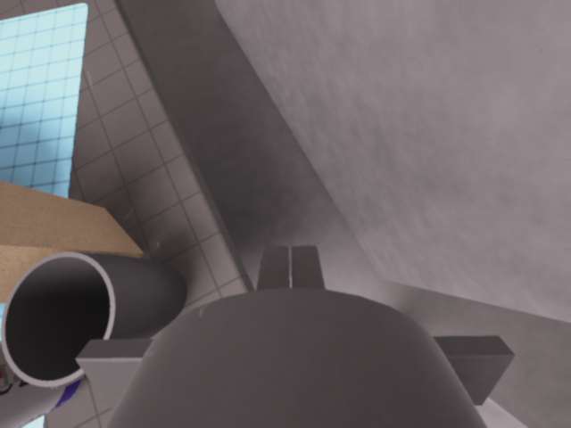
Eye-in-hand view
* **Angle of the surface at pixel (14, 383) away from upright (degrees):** 0°
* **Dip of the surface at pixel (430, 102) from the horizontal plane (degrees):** 90°
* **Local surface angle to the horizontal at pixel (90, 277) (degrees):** 86°
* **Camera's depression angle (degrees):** 77°
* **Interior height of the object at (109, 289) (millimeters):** 88 mm
